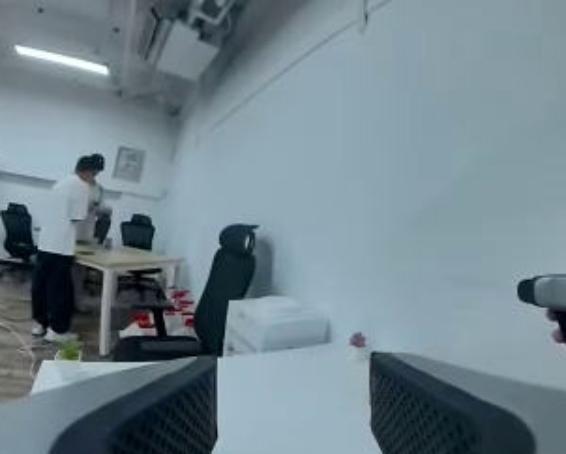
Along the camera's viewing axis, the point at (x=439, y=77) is 780 mm out.
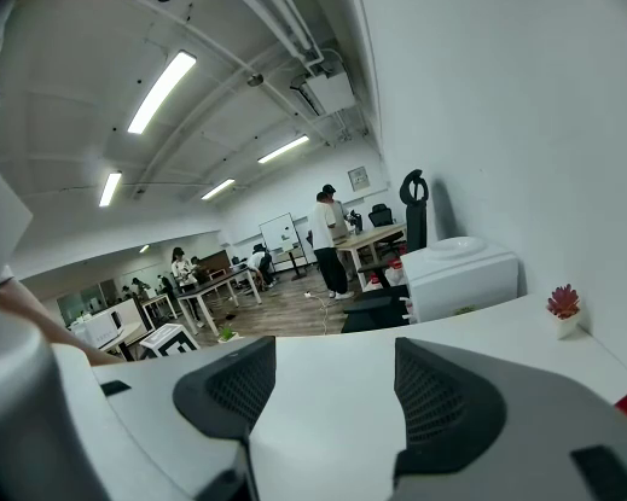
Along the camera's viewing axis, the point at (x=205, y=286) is 2827 mm out.
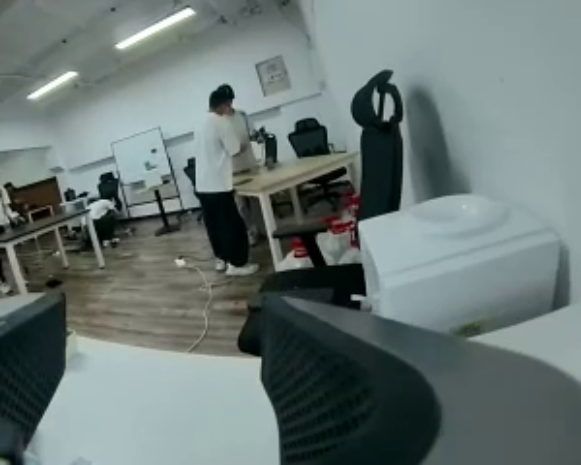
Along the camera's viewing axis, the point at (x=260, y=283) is 2451 mm out.
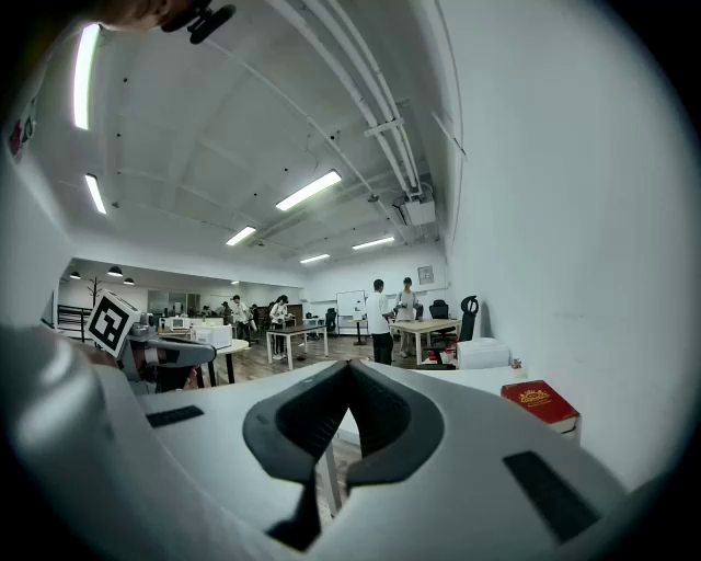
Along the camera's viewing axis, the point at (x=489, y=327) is 1140 mm out.
